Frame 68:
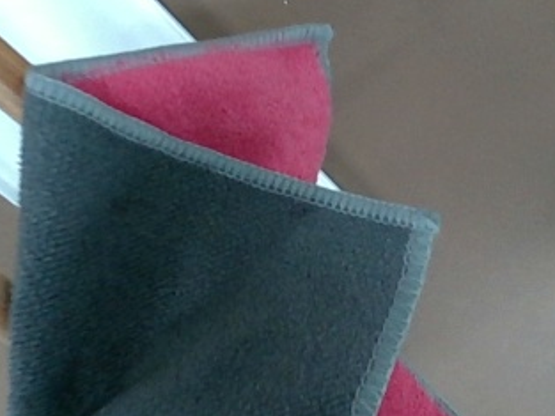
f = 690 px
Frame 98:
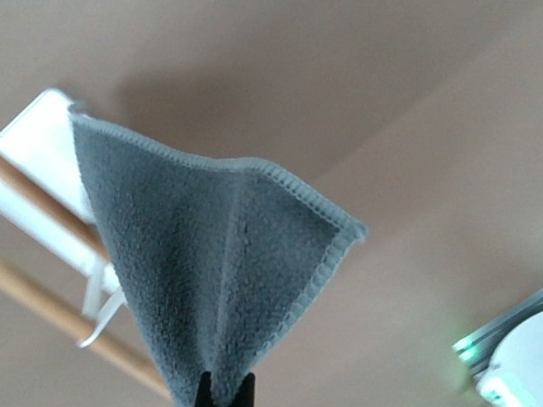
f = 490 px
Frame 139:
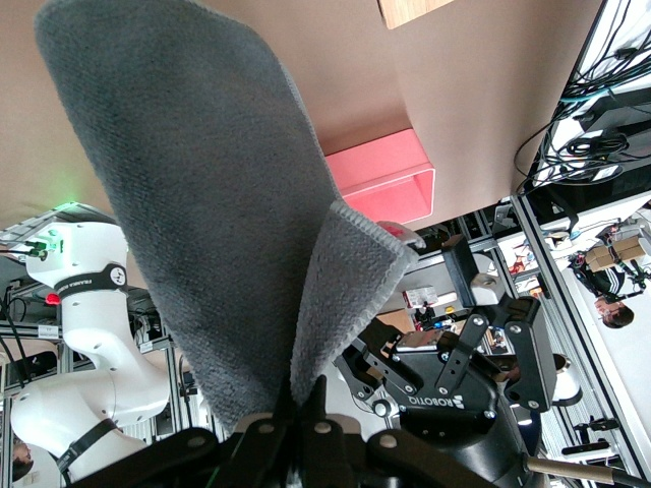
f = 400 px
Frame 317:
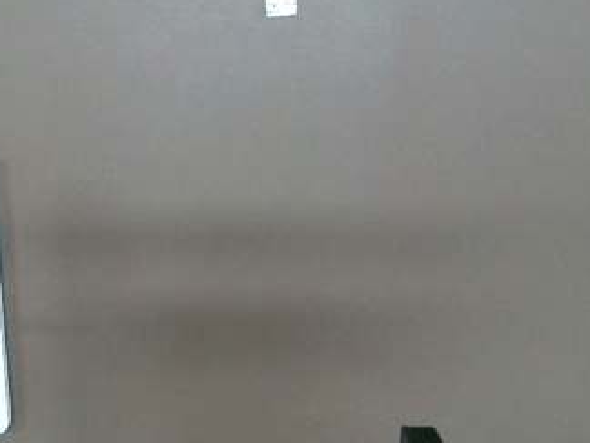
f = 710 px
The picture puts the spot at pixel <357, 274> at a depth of 0.595 m.
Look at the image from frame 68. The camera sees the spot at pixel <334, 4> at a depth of 0.289 m.
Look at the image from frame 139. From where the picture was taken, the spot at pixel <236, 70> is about 0.196 m away.
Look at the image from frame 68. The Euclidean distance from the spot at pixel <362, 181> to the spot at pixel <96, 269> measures 0.176 m.
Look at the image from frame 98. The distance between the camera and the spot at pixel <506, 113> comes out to 0.467 m.
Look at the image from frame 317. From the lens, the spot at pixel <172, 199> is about 0.576 m away.
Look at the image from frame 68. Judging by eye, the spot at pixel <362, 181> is 0.331 m from the camera.
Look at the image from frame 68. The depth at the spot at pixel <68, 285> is 0.178 m.
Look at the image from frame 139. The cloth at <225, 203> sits 0.174 m from the camera.
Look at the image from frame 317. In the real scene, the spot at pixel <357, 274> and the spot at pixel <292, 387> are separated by 0.112 m, point to point.
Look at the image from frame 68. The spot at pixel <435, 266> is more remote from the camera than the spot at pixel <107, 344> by 0.179 m.
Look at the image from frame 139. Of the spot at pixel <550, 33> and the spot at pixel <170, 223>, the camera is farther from the spot at pixel <550, 33>.
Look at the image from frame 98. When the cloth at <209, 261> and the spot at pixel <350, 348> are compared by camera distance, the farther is the spot at pixel <350, 348>.
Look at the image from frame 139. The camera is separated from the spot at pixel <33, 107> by 0.515 m.
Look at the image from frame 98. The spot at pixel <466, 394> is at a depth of 0.653 m.
